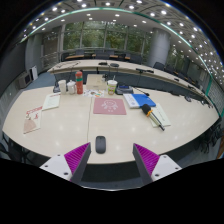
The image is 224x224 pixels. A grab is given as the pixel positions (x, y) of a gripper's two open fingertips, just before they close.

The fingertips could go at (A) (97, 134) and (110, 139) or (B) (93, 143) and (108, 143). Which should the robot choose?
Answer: B

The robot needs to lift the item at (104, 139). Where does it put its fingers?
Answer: [[93, 144], [107, 144]]

